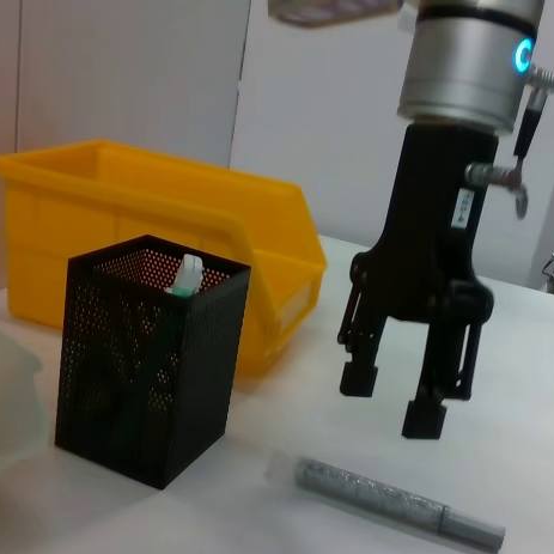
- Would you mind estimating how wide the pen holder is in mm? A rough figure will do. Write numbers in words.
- ninety-seven millimetres
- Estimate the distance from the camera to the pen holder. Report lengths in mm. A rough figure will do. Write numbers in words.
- three hundred sixty-four millimetres
